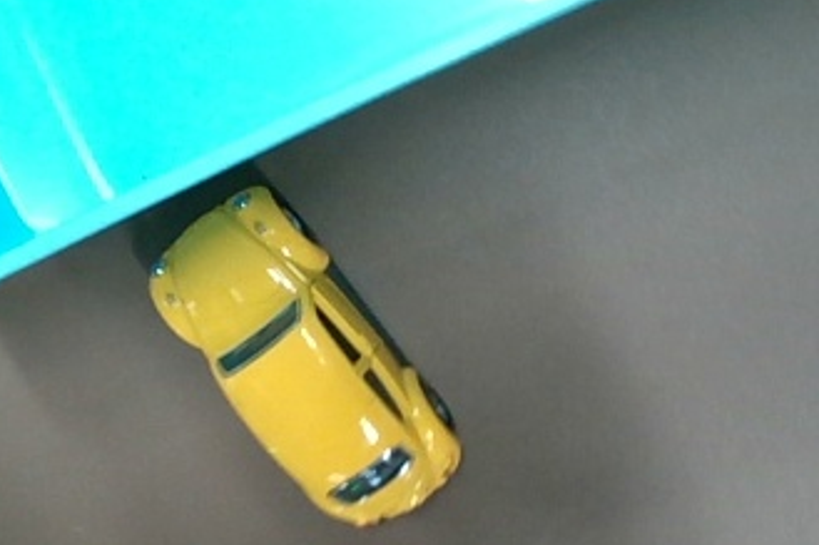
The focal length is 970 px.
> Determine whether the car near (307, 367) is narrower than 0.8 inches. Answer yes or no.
No.
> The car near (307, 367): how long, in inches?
4.1 inches.
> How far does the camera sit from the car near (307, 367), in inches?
10.3 inches.
